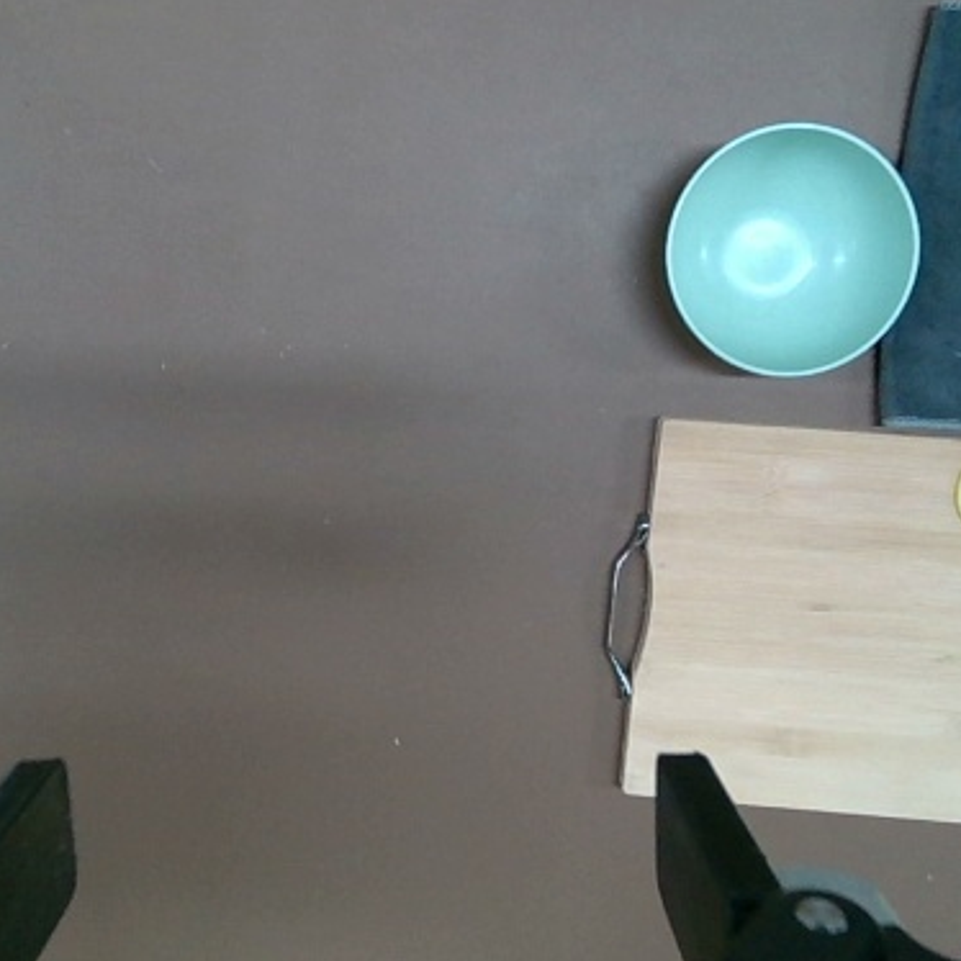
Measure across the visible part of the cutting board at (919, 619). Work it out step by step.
Real span ≈ 23.8 cm
Endpoints: (902, 818), (935, 436)
Span in the image = sqrt((935 - 902)^2 + (818 - 436)^2) = 383 px
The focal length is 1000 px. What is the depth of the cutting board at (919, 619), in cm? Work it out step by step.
Distance from the camera = focal length * real span / span in the image = 1000 * 23.8 / 383 = 62.1 cm
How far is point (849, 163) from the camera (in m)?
0.529
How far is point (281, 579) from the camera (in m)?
0.619
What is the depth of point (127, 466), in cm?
61.3
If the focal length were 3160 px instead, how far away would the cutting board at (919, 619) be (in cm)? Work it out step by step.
Distance from the camera = focal length * real span / span in the image = 3160 * 23.8 / 383 = 196.4 cm
